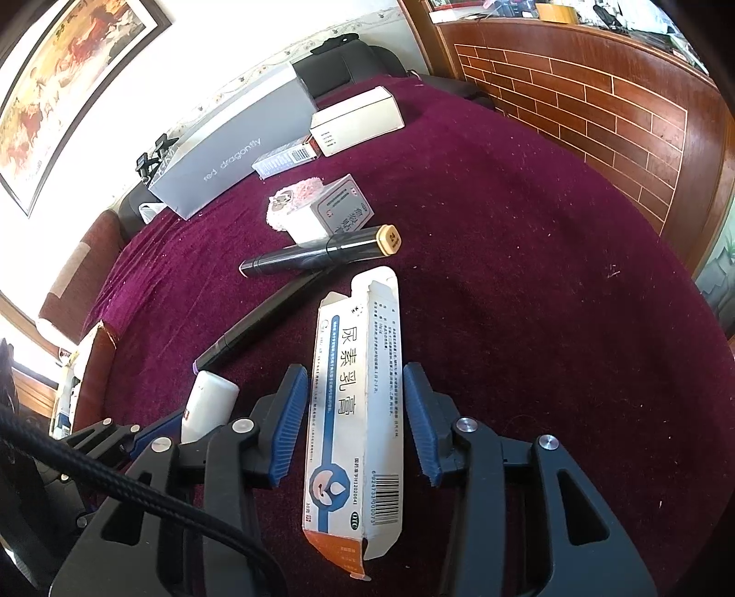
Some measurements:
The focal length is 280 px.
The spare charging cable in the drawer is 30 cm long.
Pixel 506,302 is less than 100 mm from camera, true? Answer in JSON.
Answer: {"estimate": false}
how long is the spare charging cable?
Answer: The spare charging cable is 30 cm long.
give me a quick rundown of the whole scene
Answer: A table with a dark purple cloth holds several small boxes, a large grey box and two dark marker-like pens. Black and blue gripper jaws are around a tall, narrow white carton in front. There's a framed picture on the wall at upper left and a brick-patterned panel at upper right.
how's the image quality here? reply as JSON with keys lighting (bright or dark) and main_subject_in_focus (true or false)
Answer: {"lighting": "bright", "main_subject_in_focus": true}
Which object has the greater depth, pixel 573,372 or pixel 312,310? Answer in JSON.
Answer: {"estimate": "pixel 312,310"}
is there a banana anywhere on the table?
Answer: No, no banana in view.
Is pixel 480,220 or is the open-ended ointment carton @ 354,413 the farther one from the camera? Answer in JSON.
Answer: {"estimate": "pixel 480,220"}
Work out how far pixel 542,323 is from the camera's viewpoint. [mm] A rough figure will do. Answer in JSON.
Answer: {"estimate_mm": 109}
